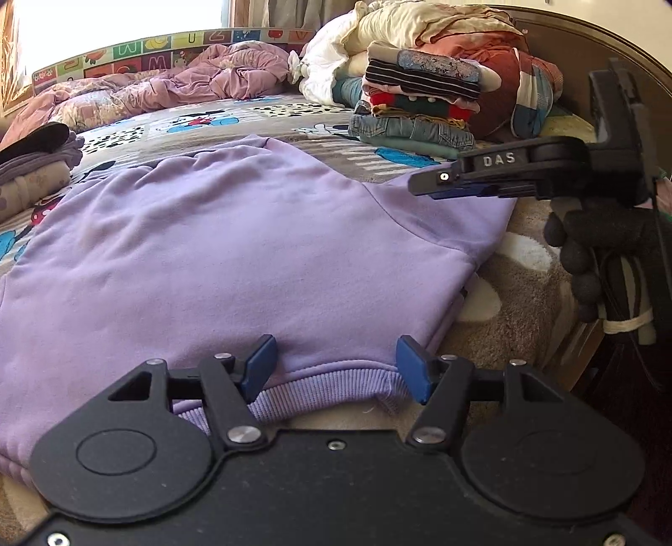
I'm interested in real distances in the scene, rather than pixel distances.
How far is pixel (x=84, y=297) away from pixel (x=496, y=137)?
My estimate is 893 mm.
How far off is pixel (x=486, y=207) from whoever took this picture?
The depth is 310 mm.
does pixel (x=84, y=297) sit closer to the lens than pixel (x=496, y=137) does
Yes.
